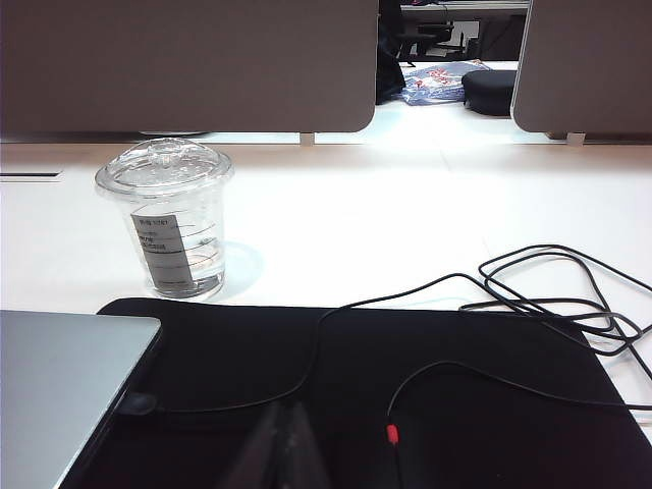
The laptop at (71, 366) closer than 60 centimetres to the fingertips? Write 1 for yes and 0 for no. 1
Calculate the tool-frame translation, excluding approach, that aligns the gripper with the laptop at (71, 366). left: 15.2 centimetres; down: 13.0 centimetres
